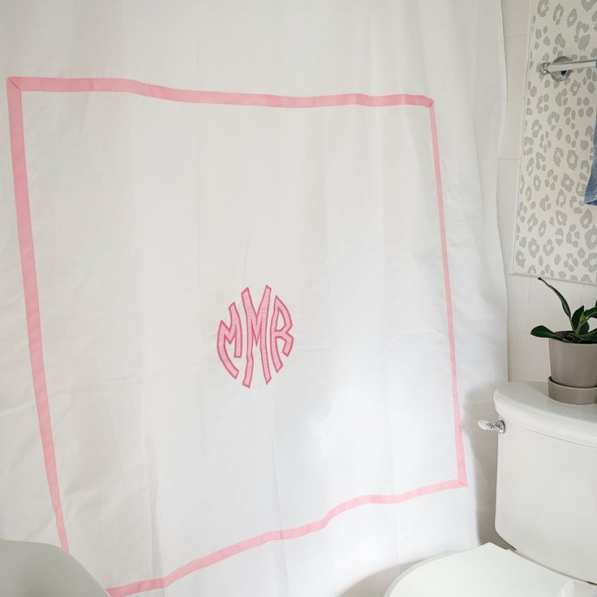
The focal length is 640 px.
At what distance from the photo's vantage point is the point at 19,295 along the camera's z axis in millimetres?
1072

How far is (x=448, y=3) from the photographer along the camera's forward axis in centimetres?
150

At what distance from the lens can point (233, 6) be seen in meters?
1.23

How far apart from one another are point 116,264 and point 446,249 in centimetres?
82

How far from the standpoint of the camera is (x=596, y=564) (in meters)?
1.33

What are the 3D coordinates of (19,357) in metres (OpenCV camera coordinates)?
(-0.47, 0.10, 1.08)

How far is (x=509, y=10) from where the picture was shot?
5.28 ft

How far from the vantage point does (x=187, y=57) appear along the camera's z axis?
119 cm

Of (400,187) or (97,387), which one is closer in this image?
(97,387)

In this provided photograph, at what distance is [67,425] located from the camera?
1.13 metres

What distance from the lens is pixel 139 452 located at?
1195 millimetres

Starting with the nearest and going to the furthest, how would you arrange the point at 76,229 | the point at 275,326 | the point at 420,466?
the point at 76,229, the point at 275,326, the point at 420,466

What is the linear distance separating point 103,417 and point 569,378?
970 millimetres

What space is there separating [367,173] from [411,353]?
0.45 m

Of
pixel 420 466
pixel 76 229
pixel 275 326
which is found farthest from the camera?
pixel 420 466

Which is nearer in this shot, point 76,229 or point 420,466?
point 76,229

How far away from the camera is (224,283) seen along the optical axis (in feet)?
4.21

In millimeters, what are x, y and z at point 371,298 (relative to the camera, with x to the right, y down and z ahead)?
(168, 1, 1483)

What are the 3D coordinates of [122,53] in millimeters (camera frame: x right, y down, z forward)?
(-308, -426, 1117)

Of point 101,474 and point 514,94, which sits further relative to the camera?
point 514,94

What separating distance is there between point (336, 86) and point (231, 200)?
13.9 inches

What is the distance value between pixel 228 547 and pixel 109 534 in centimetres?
27

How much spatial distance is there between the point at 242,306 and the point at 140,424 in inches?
12.1
